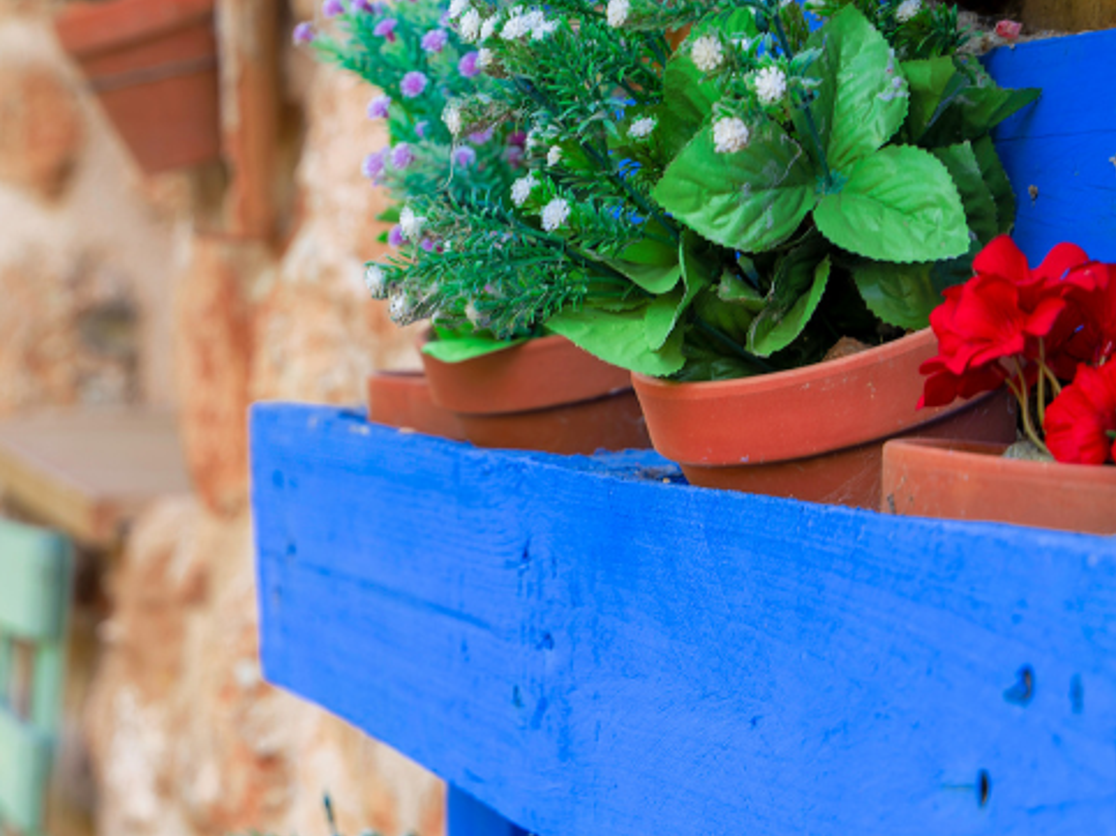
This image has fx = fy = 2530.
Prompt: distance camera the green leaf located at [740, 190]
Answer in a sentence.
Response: Relative to the camera, the green leaf located at [740, 190] sits at a depth of 92.1 centimetres.

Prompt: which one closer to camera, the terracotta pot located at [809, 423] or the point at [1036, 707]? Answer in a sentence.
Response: Of the point at [1036, 707] and the terracotta pot located at [809, 423], the one nearer the lens is the point at [1036, 707].

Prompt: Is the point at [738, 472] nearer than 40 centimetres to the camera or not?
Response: Nope

